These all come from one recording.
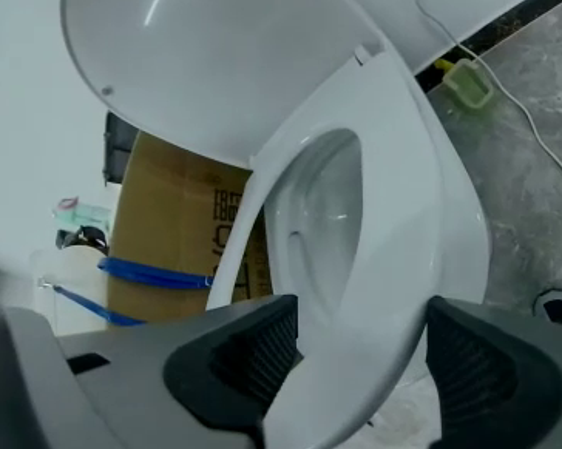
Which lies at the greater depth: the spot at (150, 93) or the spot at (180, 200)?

The spot at (180, 200).

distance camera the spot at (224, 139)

About 43.2 centimeters.

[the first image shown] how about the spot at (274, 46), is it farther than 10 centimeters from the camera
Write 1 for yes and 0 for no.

1

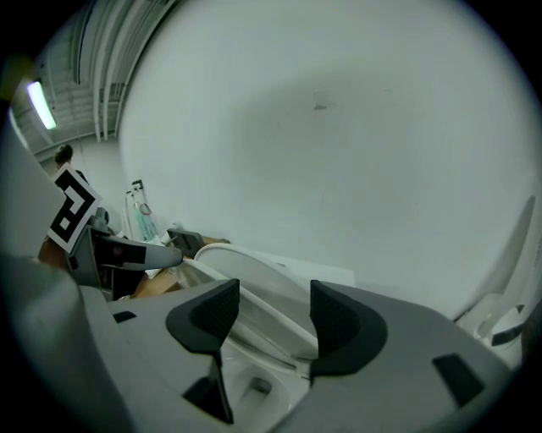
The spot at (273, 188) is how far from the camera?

About 35.2 centimeters.

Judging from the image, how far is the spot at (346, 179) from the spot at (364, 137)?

About 10.0 centimeters.

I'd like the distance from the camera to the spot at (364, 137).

About 20.7 centimeters.

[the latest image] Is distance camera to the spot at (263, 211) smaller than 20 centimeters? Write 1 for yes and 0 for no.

0

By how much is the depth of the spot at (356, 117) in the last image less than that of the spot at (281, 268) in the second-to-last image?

21.9 centimeters.

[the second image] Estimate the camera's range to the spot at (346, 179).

About 25.8 centimeters.

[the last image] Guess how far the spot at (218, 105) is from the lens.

About 32.4 centimeters.

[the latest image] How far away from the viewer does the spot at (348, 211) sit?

About 28.1 centimeters.

